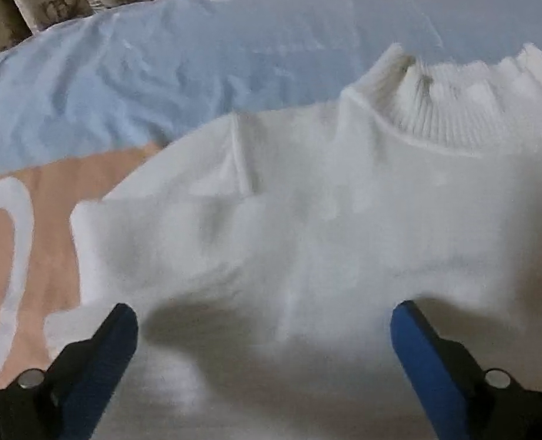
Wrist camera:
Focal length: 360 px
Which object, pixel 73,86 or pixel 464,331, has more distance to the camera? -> Pixel 73,86
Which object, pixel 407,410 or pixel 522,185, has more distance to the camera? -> Pixel 522,185
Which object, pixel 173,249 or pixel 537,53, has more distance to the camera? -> Pixel 537,53
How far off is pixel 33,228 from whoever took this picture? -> Approx. 18.3 centimetres
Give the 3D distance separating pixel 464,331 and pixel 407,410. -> Approx. 3.8 centimetres
